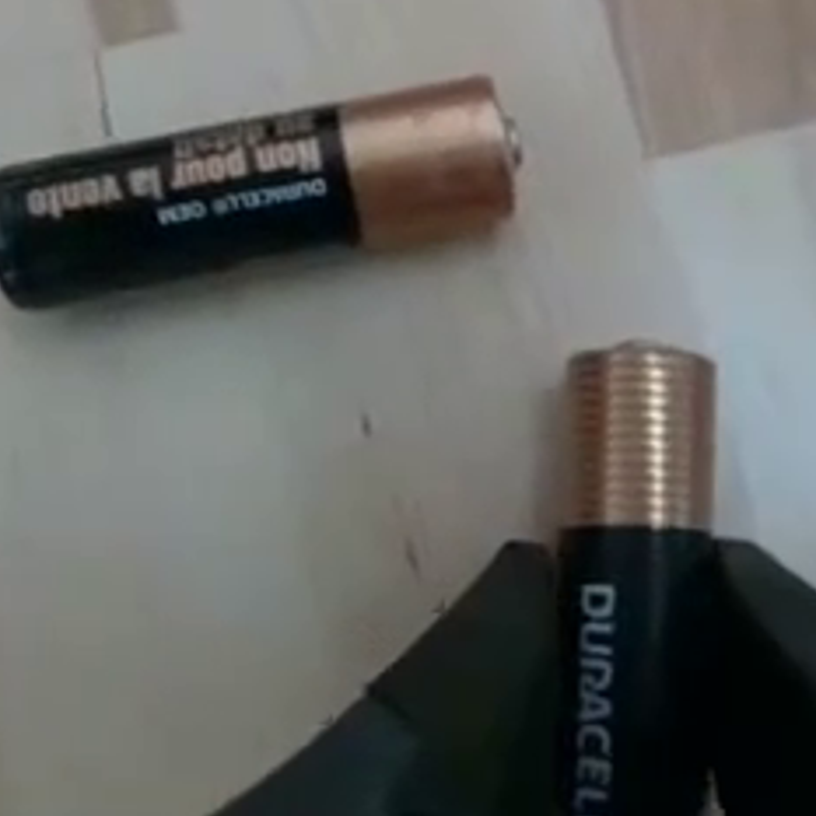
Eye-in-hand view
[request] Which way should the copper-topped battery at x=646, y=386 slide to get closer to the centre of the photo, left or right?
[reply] Left.
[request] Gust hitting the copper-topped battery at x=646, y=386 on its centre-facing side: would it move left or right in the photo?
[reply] Right.
